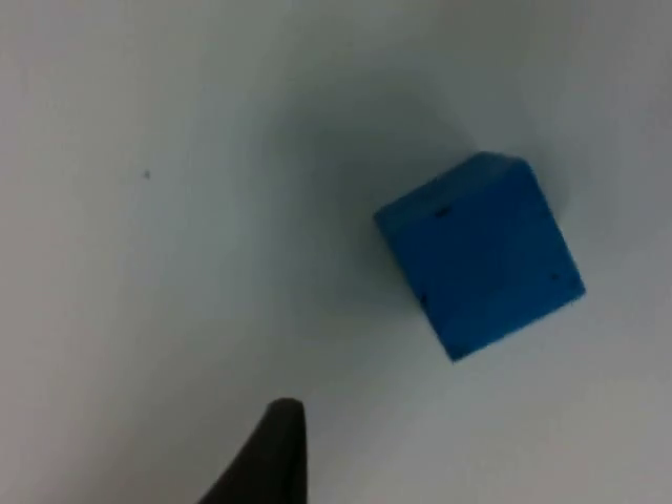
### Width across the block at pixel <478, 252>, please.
around 0.049m

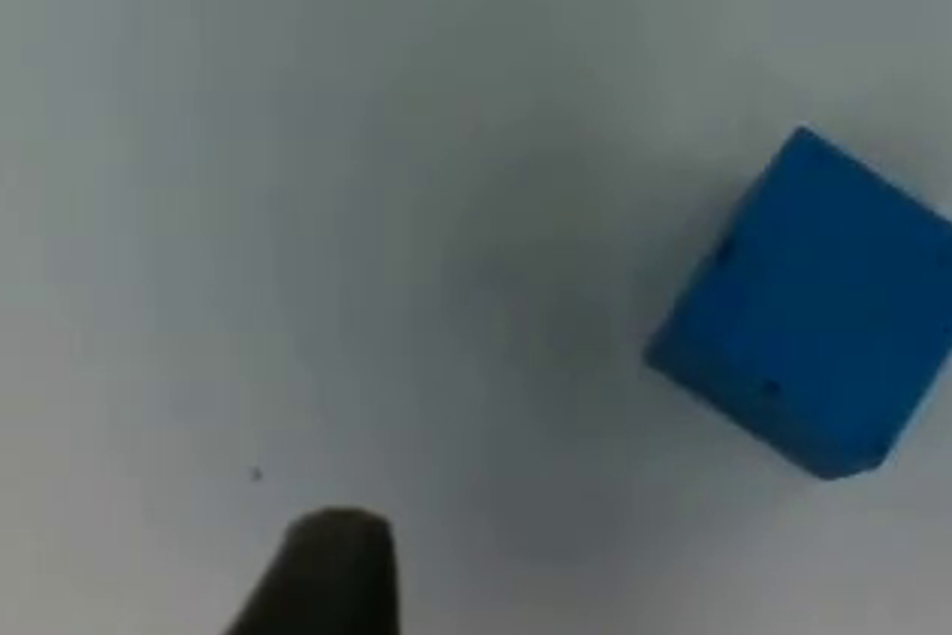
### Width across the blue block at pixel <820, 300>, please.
around 0.048m

